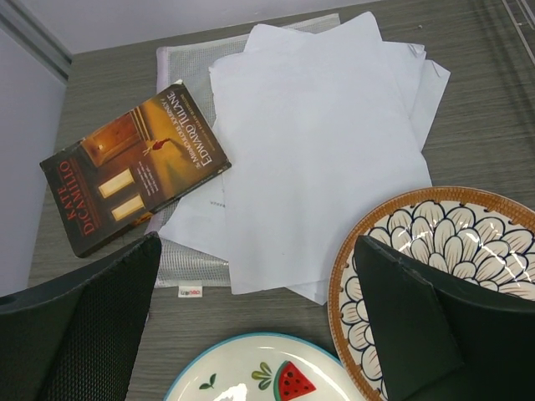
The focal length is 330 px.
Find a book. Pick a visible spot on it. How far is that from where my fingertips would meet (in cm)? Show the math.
Where the fingertips would meet: pixel (260, 242), depth ≈ 14.9 cm
Book: pixel (155, 154), depth ≈ 36.7 cm
Forward = object depth - fingertip depth = 36.7 - 14.9 = 21.8 cm
Right of the fingertips ≈ -12.4 cm
Down from the fingertips ≈ -7.2 cm
Distance = √(forward² + right² + down²) = √(21.8² + (-12.4)² + (-7.2)²) = 26.1 cm
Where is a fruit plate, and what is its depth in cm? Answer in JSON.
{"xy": [261, 367], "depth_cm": 29.0}
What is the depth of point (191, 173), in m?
0.353
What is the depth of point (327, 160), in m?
0.343
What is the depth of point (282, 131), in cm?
36.6
